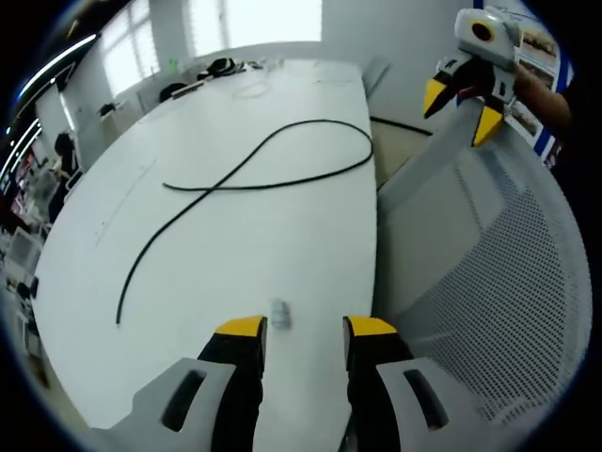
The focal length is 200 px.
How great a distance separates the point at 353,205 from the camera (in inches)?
12.67

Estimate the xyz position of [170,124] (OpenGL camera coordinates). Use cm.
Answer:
(-51.5, 39.6, -56.5)

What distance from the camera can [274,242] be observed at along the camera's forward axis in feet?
0.93

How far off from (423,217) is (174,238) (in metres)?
0.38

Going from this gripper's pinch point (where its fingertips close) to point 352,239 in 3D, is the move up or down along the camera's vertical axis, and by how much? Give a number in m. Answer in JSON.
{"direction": "up", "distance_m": 0.041}

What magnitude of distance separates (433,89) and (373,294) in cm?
27.2

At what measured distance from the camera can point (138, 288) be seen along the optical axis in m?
0.23

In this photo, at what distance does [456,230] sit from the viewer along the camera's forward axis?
0.18m

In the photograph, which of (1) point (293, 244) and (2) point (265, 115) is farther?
(2) point (265, 115)

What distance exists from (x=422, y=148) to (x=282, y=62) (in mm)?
1442

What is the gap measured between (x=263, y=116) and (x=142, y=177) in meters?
0.39

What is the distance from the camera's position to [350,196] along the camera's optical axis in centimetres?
33.3

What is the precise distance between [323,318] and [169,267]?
238 millimetres

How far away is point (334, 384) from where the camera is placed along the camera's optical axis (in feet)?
0.58

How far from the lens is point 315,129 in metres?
0.47

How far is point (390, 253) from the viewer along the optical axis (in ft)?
0.91

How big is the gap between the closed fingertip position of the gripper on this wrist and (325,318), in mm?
122

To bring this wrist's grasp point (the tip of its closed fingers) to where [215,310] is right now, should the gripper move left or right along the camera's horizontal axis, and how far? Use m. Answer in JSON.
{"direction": "left", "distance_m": 0.118}

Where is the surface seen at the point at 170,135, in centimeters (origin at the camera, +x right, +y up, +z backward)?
(-44.9, 31.0, -50.6)

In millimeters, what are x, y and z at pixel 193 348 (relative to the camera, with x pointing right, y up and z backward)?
(-143, -155, -192)

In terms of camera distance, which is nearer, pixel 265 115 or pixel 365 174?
pixel 365 174

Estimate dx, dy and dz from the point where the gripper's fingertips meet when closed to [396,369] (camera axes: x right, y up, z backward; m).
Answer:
(0.030, 0.007, 0.062)

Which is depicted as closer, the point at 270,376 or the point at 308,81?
the point at 270,376

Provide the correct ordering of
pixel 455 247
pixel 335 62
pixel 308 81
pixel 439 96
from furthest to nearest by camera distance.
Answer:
pixel 335 62 → pixel 308 81 → pixel 455 247 → pixel 439 96

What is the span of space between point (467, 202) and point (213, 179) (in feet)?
1.37

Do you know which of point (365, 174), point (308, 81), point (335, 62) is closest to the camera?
point (365, 174)

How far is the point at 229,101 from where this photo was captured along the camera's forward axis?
2.101 ft
